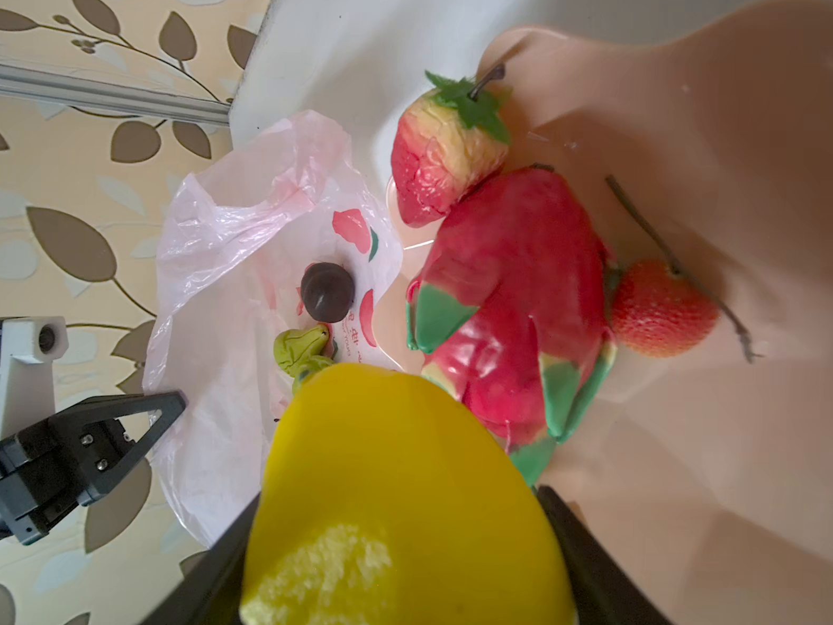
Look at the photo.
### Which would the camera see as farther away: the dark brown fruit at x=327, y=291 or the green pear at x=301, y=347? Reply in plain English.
From the camera's viewpoint, the farther of the dark brown fruit at x=327, y=291 and the green pear at x=301, y=347 is the green pear.

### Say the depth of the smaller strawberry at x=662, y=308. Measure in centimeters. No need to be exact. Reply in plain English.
The estimated depth of the smaller strawberry at x=662, y=308 from the camera is 14 centimeters.

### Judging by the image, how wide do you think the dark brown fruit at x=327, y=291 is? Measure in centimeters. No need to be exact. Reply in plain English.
The dark brown fruit at x=327, y=291 has a width of 6 centimeters.

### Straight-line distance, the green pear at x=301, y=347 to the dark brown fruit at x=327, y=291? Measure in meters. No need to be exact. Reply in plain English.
The 3D distance between the green pear at x=301, y=347 and the dark brown fruit at x=327, y=291 comes to 0.10 meters.

